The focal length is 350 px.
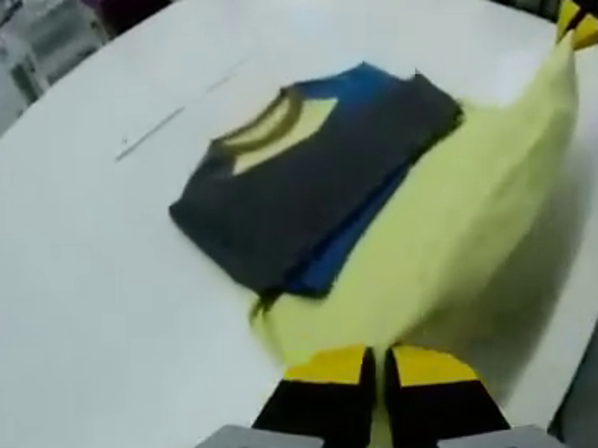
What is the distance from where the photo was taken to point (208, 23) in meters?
0.685

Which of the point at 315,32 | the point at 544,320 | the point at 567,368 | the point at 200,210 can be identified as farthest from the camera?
the point at 315,32

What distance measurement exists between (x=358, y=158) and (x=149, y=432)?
1.095 ft

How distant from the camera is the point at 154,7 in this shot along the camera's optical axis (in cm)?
166.8

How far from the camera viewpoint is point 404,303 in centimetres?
13.1

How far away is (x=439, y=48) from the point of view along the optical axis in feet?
1.508

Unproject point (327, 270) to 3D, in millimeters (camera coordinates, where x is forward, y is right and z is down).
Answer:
(293, 23, 39)

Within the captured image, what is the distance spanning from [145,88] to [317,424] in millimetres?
639

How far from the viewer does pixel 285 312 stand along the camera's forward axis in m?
0.282

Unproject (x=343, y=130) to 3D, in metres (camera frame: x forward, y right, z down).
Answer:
(0.379, 0.048, -0.104)

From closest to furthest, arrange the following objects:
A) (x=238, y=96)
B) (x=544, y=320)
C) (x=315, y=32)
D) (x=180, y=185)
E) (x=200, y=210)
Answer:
(x=544, y=320) < (x=200, y=210) < (x=180, y=185) < (x=238, y=96) < (x=315, y=32)

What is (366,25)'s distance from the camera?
53.8 centimetres

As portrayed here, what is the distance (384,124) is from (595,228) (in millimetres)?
255

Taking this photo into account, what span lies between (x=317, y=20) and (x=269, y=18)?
11.2cm

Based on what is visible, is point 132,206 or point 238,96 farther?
point 238,96

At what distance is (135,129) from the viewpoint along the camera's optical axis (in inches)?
19.36

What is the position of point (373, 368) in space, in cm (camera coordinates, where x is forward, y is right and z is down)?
(11.1, 2.3, 5.0)

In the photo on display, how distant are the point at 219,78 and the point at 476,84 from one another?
0.389 m

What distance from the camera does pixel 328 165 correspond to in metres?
0.355

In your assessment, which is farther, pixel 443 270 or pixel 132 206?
pixel 132 206

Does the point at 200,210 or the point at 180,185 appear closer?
the point at 200,210

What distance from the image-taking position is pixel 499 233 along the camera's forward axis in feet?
0.484

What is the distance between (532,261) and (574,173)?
13.0 centimetres
